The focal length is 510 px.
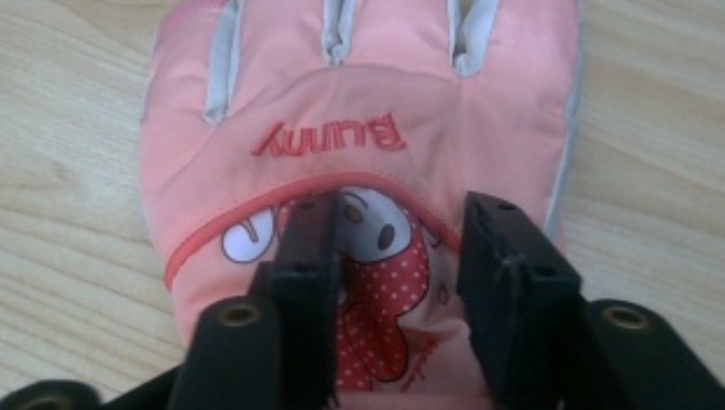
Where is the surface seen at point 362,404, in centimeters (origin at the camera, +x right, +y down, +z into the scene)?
(0.0, 3.1, 7.7)

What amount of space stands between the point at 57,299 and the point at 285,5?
0.298 ft

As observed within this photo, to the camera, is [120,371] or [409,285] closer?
[409,285]

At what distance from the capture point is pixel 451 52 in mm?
108

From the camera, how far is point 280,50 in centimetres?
10.1

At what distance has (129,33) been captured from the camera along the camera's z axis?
0.157 m

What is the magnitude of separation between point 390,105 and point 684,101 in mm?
116

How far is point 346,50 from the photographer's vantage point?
0.105 m

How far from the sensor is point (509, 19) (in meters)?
0.112

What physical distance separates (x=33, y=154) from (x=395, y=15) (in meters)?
0.106

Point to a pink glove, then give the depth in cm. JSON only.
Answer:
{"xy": [360, 87], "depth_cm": 9.6}

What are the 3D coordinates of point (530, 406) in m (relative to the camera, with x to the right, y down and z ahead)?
(0.026, 0.031, 0.077)

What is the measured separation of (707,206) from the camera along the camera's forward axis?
147mm

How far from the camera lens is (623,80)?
0.162 meters

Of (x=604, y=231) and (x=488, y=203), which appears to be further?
(x=604, y=231)

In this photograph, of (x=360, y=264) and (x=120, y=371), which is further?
(x=120, y=371)

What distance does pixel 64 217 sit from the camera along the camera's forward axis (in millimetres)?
132

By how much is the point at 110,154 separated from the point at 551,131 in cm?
11.5
